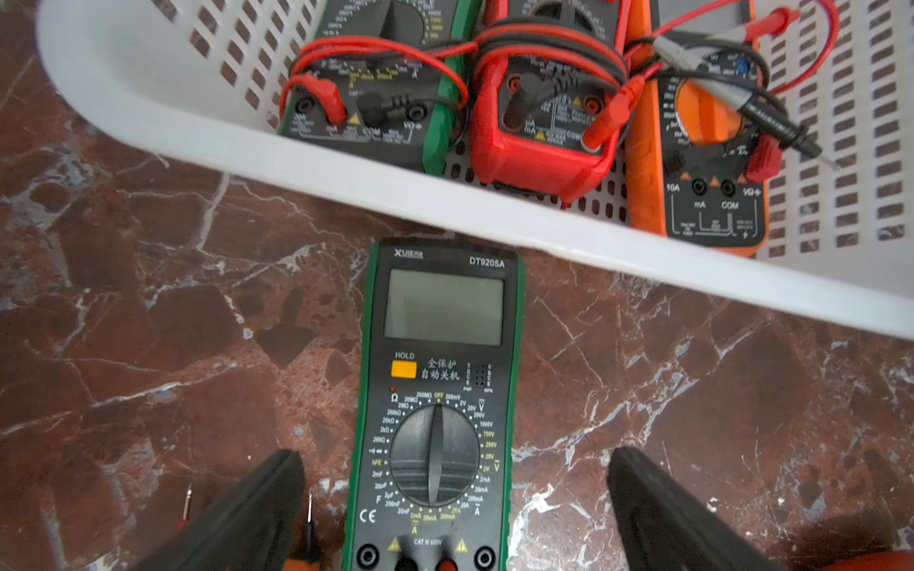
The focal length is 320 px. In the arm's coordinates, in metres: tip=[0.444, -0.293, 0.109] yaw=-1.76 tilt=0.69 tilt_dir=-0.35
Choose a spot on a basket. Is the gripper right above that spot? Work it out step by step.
Basket: pixel (346, 175)
Where the gripper would land: (437, 421)
Error right in the picture ~ -0.033 m
Error up in the picture ~ 0.078 m
Picture right, in the arm's axes = (cos(yaw), sin(yaw)) = (cos(-1.76), sin(-1.76)) = (-0.188, -0.982)
Picture up, in the arm's axes = (-sin(yaw), cos(yaw)) = (0.982, -0.188)
Move = error right * picture right + error up * picture up = -0.033 * (-0.188, -0.982) + 0.078 * (0.982, -0.188) = (0.083, 0.018) m
New position = tip + move = (0.444, -0.293) + (0.083, 0.018) = (0.527, -0.275) m
Length of the move = sqrt(0.083**2 + 0.018**2) = 0.085 m
Lined up (within 0.02 m)? 0.085 >= 0.02, so no
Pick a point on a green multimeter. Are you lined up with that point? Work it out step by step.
Green multimeter: pixel (437, 395)
Where the gripper would land: (437, 421)
Error right in the picture ~ 0.001 m
Error up in the picture ~ 0.011 m
Picture right, in the arm's axes = (cos(yaw), sin(yaw)) = (cos(-1.76), sin(-1.76)) = (-0.188, -0.982)
Picture up, in the arm's axes = (-sin(yaw), cos(yaw)) = (0.982, -0.188)
Move = error right * picture right + error up * picture up = 0.001 * (-0.188, -0.982) + 0.011 * (0.982, -0.188) = (0.011, -0.003) m
New position = tip + move = (0.444, -0.293) + (0.011, -0.003) = (0.455, -0.296) m
Length of the move = sqrt(0.011**2 + (-0.003)**2) = 0.011 m
Lined up (within 0.02 m)? 0.011 < 0.02, so yes
